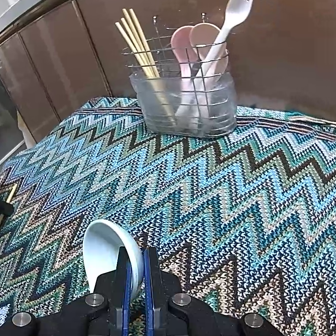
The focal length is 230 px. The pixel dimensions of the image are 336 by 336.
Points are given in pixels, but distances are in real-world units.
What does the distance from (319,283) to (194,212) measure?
140 millimetres

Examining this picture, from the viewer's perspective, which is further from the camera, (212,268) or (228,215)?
(228,215)

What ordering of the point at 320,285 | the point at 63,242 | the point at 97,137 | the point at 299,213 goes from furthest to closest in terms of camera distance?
the point at 97,137 → the point at 63,242 → the point at 299,213 → the point at 320,285

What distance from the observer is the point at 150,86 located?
0.299 meters

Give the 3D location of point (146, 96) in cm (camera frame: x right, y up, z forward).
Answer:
(-2.8, 9.9, 31.7)

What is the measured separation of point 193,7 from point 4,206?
41.4cm

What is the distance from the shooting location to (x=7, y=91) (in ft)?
2.325

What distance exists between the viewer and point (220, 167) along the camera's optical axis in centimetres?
27.3

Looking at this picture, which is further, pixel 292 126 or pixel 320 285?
pixel 292 126

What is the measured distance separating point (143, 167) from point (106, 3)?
32.7cm

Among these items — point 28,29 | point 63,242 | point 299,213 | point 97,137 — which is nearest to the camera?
point 299,213

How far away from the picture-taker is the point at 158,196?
0.843 feet

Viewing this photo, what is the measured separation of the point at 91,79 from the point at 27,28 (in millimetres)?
255

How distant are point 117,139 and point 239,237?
0.792 feet

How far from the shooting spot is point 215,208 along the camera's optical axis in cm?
22.9

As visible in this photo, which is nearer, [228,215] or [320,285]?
[320,285]

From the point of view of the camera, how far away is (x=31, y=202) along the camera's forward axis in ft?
0.953

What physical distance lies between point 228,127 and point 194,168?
84mm

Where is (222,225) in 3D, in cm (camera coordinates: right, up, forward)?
(5.3, -5.3, 21.2)

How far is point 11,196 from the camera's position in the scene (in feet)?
1.019

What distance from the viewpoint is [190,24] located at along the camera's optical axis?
330 millimetres

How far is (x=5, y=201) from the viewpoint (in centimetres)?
27.5

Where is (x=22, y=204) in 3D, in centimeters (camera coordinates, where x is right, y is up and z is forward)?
(-21.0, -5.0, 29.0)
